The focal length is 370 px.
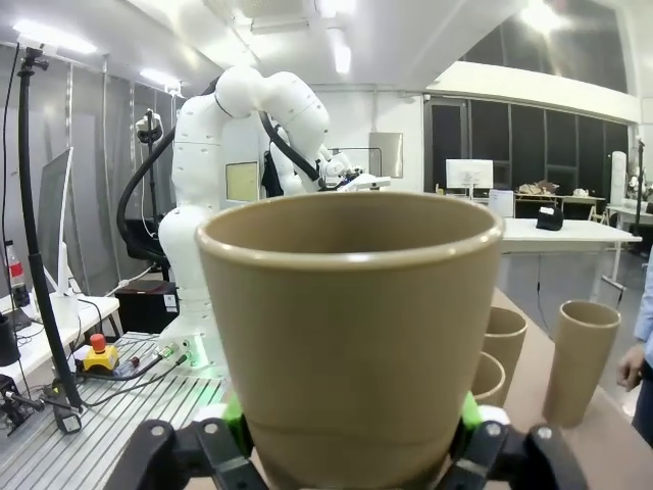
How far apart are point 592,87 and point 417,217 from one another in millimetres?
6608

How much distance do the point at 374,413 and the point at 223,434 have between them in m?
0.047

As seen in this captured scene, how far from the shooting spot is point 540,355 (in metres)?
0.584

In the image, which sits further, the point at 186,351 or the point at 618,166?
the point at 618,166

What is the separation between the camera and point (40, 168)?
2600mm

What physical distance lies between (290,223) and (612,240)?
2.273 meters

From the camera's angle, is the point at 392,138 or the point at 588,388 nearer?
the point at 588,388

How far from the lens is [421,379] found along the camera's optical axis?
2.82 inches

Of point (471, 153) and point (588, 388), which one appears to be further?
point (471, 153)

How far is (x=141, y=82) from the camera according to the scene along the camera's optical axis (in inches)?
159.62

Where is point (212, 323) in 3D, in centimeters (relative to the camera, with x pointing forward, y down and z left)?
(84.9, 16.0, 27.5)

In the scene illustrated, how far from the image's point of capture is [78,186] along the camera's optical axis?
10.474ft

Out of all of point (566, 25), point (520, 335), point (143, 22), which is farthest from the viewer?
point (566, 25)

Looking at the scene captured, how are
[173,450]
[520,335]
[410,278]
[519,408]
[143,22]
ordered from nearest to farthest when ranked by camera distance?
[410,278] → [173,450] → [520,335] → [519,408] → [143,22]

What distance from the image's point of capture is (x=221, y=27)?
9.911 feet

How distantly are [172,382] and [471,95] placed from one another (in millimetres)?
5854

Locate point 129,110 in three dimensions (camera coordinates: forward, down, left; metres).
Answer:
(3.949, -1.874, 2.520)

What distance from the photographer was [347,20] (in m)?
3.076

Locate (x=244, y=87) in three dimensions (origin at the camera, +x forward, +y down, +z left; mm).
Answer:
(668, -341, 164)

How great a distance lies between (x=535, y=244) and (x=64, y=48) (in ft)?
14.157

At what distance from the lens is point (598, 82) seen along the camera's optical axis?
4.100m

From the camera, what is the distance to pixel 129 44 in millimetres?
3046
